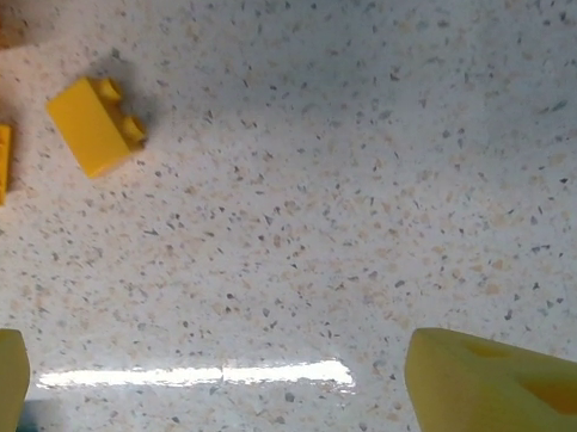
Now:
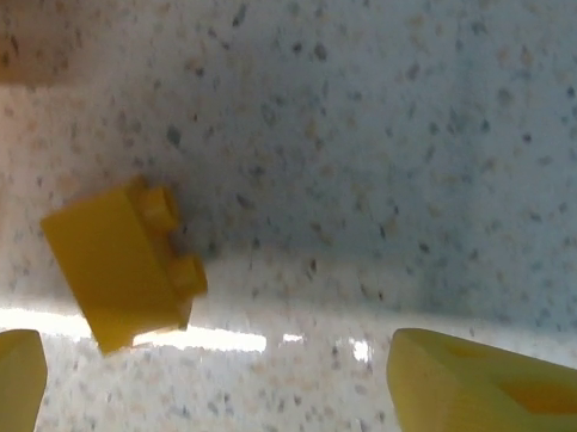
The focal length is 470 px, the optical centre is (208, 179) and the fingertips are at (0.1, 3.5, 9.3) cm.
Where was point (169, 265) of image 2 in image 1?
[120, 123]
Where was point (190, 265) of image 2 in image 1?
[131, 121]
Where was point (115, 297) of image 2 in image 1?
[90, 142]
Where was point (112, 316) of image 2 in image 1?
[90, 155]
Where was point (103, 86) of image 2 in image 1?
[73, 34]
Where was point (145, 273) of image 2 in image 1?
[104, 125]
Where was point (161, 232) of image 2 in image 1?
[113, 103]
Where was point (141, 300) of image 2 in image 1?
[104, 142]
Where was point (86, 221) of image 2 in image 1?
[67, 99]
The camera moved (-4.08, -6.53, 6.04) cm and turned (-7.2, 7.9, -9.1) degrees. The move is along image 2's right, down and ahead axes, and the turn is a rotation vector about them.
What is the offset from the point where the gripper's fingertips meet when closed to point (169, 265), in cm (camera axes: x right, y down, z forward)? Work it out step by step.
In image 1: (120, 123)
Lens distortion: small
Without the rotation = (120, 123) rotated by (7.2, -7.9, 9.1) degrees = (63, 39)
Disparity in y = 39 - 265 = -226 px
Pixels from centre = 39 - 179 = -140 px
Depth = (focal length * move down - pixels from centre * move ahead) / disparity = (470 * (-6.53) - (-140) * 6.04) / (-226) = (-3069.1 - (-845.6)) / (-226) = -2223.5 / (-226) = 9.8 cm
Right of the camera = (x - centre x) * depth / focal length = (169 - 208) * 9.8 / 470 = -0.8 cm
Down from the camera = (y - centre y) * depth / focal length = (265 - 179) * 9.8 / 470 = 1.8 cm
Offset = (right, down, depth) - fingertips = (-0.8, 1.8, 9.8) - (0.1, 3.5, 9.3) = (-0.9, -1.7, 0.5) cm
Is that point where the fingertips would close? maybe
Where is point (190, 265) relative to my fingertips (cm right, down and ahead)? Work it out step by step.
In image 1: (131, 121)
Lens distortion: small
Without the rotation = (131, 121) rotated by (7.2, -7.9, 9.1) degrees = (75, 39)
Disparity in y = 39 - 265 = -226 px
Pixels from centre = 39 - 179 = -140 px
Depth = (focal length * move down - pixels from centre * move ahead) / disparity = (470 * (-6.53) - (-140) * 6.04) / (-226) = (-3069.1 - (-845.6)) / (-226) = -2223.5 / (-226) = 9.8 cm
Right of the camera = (x - centre x) * depth / focal length = (190 - 208) * 9.8 / 470 = -0.4 cm
Down from the camera = (y - centre y) * depth / focal length = (265 - 179) * 9.8 / 470 = 1.8 cm
Offset = (right, down, depth) - fingertips = (-0.4, 1.8, 9.8) - (0.1, 3.5, 9.3) = (-0.5, -1.7, 0.5) cm
Is that point where the fingertips would close? maybe
